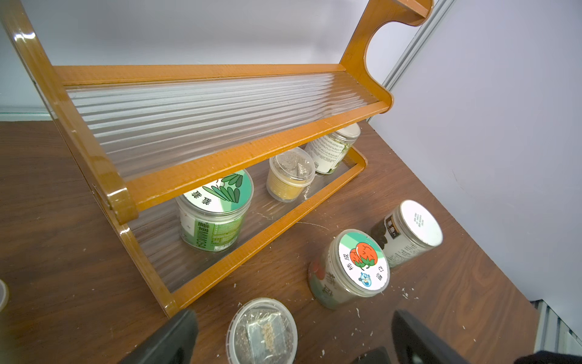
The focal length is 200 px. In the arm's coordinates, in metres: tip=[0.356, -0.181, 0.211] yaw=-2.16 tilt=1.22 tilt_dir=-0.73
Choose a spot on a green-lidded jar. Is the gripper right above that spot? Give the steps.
Green-lidded jar: pixel (217, 211)
Where the gripper would land: (239, 347)
Offset right in the picture ≈ -0.048 m
Offset up in the picture ≈ 0.103 m
Picture right, in the arm's axes = (cos(yaw), sin(yaw)) = (cos(-2.16), sin(-2.16)) = (-0.556, -0.831)
Picture up, in the arm's axes = (-sin(yaw), cos(yaw)) = (0.831, -0.556)
Move = offset right × picture right + offset up × picture up = -0.048 × (-0.556, -0.831) + 0.103 × (0.831, -0.556) = (0.112, -0.017) m
New position = tip + move = (0.356, -0.181) + (0.112, -0.017) = (0.468, -0.198) m
Length of the move = √(0.112² + (-0.017)²) = 0.113 m
Lined up (within 0.02 m)? 0.113 ≥ 0.02, so no
